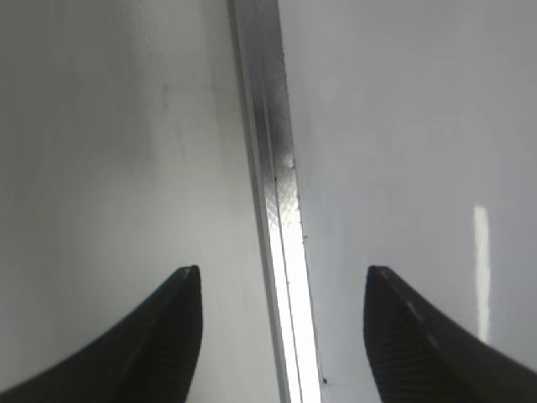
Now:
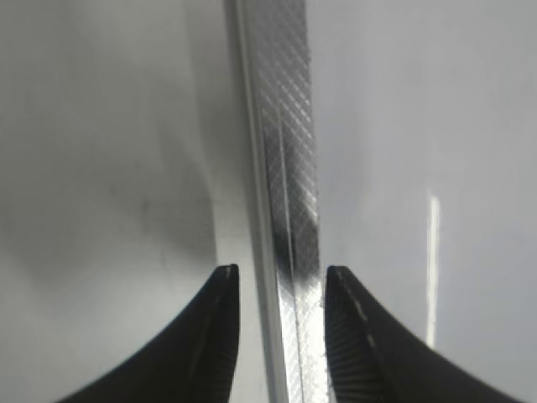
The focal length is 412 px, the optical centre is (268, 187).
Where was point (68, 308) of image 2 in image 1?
[110, 170]
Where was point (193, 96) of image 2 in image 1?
[194, 19]
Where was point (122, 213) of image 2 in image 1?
[147, 102]
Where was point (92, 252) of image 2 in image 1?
[127, 129]
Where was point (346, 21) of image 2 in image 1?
out of view
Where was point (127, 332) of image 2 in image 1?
[151, 193]
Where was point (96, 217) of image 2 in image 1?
[129, 104]
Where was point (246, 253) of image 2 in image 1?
[236, 141]
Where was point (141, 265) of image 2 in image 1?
[160, 143]
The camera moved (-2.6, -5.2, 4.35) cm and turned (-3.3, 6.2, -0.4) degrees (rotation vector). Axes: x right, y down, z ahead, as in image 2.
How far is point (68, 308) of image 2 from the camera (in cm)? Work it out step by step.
Same point in image 1: (110, 170)
Lens distortion: small
With the camera's turn undone = (110, 170) rotated by (3.3, -6.2, 0.4) degrees = (56, 143)
Disparity in y = 143 - 308 = -165 px
Pixels from centre = 143 - 187 = -44 px
Depth = (focal length · move down - pixels from centre · move ahead) / disparity = (412 · (-5.2) - (-44) · 4.35) / (-165) = (-2142.4 - (-191.4)) / (-165) = -1951 / (-165) = 11.8 cm
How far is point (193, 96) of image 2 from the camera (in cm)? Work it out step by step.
Same point in image 1: (194, 19)
Lens distortion: small
With the camera's turn undone = (194, 19) rotated by (3.3, -6.2, 0.4) degrees = (146, -15)
Disparity in y = -15 - 96 = -111 px
Pixels from centre = -15 - 187 = -202 px
Depth = (focal length · move down - pixels from centre · move ahead) / disparity = (412 · (-5.2) - (-202) · 4.35) / (-111) = (-2142.4 - (-878.7)) / (-111) = -1263.7 / (-111) = 11.4 cm
